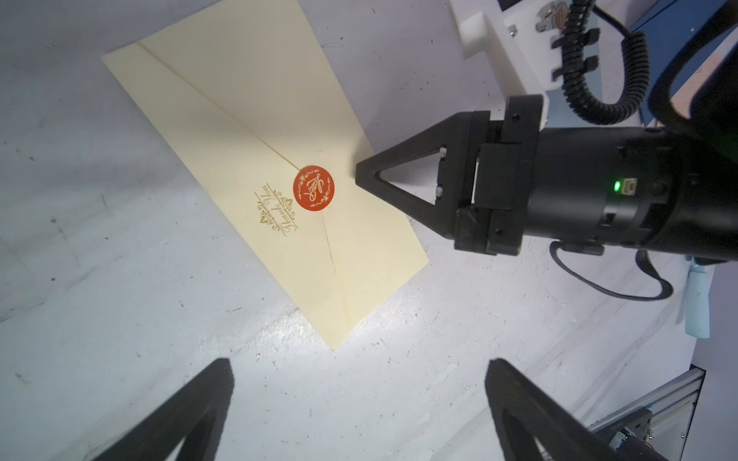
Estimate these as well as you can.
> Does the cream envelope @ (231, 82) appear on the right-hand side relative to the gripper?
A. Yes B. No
B
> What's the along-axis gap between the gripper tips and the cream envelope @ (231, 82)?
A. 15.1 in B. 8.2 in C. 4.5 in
C
